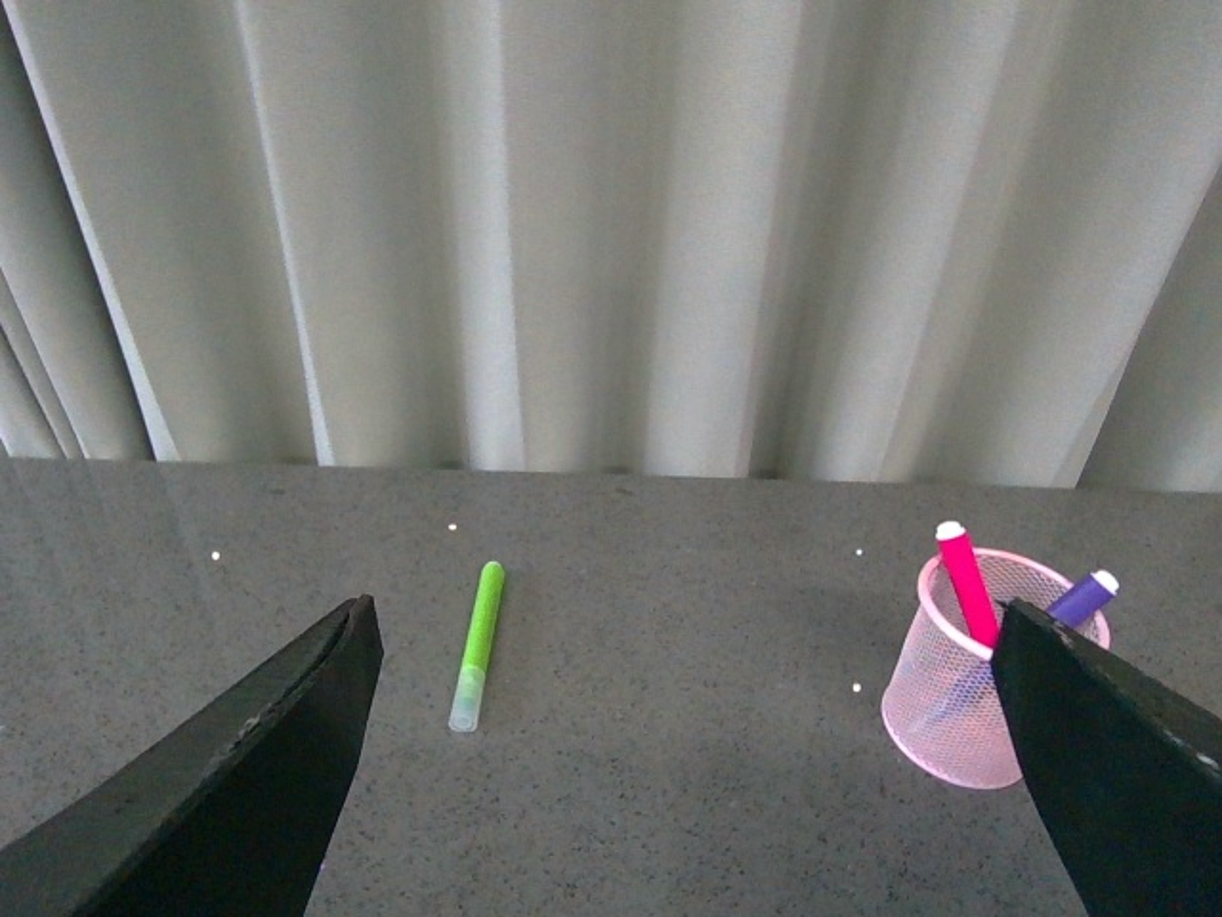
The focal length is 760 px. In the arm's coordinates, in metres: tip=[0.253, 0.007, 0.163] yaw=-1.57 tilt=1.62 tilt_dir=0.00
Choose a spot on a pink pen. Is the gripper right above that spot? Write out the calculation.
Pink pen: pixel (951, 535)
Spot straight below the gripper: below the picture
Offset right in the picture ≈ 0.157 m
Offset up in the picture ≈ 0.222 m
Picture right, in the arm's axes = (cos(yaw), sin(yaw)) = (cos(-1.57), sin(-1.57)) = (0.001, -1.000)
Picture up, in the arm's axes = (-sin(yaw), cos(yaw)) = (1.000, 0.001)
Move = offset right * picture right + offset up * picture up = 0.157 * (0.001, -1.000) + 0.222 * (1.000, 0.001) = (0.222, -0.157) m
New position = tip + move = (0.253, 0.007) + (0.222, -0.157) = (0.475, -0.150) m
Length of the move = sqrt(0.222^2 + (-0.157)^2) = 0.272 m
Lined up (within 0.02 m)? 0.272 >= 0.02, so no
